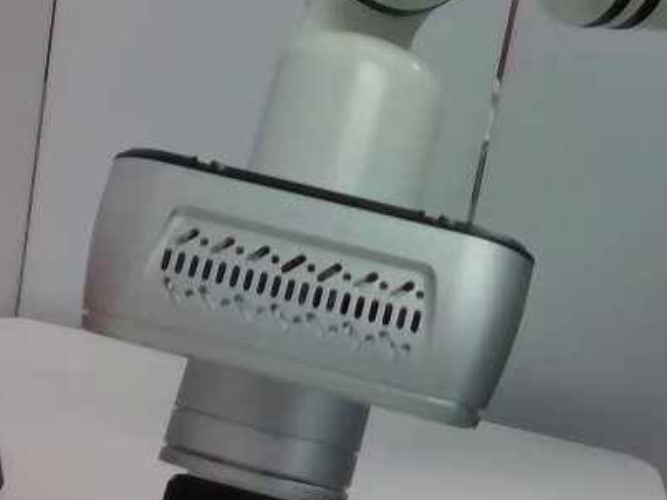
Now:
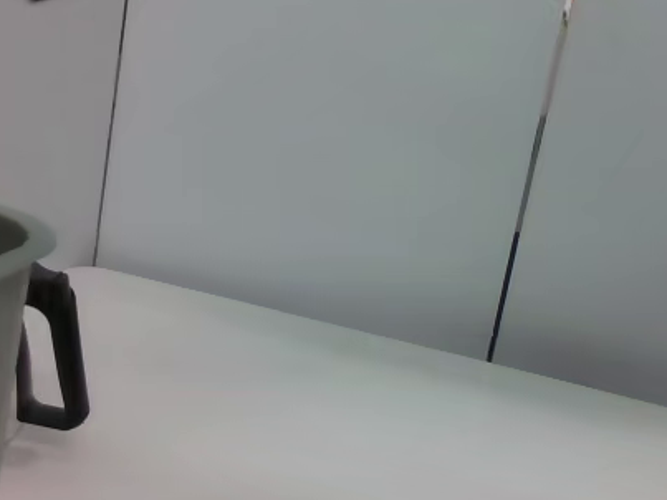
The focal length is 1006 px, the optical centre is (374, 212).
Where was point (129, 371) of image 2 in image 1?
[50, 433]
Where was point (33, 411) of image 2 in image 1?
out of view
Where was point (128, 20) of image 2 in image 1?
[50, 59]
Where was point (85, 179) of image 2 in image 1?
[4, 225]
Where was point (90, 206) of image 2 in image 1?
[10, 253]
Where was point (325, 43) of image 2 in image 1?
[257, 82]
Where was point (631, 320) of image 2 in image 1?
[574, 360]
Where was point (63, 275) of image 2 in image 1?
out of view
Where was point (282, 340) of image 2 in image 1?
hidden
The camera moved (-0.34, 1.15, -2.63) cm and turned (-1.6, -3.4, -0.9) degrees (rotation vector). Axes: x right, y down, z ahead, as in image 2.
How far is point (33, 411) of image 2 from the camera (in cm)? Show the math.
Match in image 1: out of view, so can't triangulate
Depth ≈ 59.3 cm
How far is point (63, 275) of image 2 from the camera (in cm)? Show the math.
Match in image 1: out of view, so can't triangulate
Depth ≈ 57.0 cm
